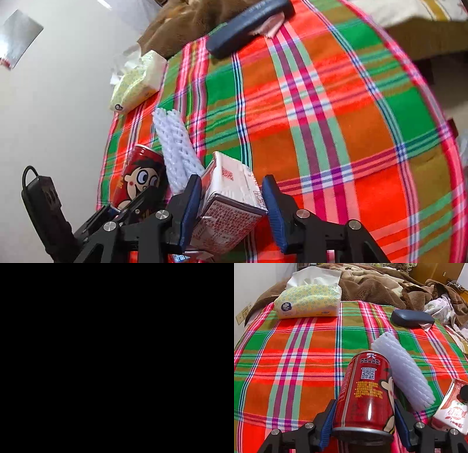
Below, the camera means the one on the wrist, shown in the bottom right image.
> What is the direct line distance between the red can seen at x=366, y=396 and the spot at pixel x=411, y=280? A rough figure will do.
1.47 m.
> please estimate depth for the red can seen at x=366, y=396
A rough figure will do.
0.09 m.
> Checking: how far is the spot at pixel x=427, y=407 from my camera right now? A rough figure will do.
0.11 m.
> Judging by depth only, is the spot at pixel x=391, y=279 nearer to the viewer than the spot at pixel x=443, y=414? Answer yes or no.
No.
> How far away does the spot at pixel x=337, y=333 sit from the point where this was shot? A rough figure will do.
0.21 m.
